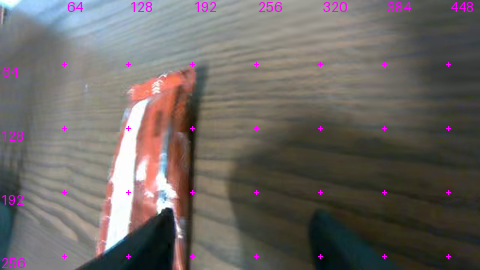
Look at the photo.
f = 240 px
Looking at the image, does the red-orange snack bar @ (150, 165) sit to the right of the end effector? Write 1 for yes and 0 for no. 0
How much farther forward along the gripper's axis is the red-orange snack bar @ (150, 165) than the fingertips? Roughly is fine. 0.04 m
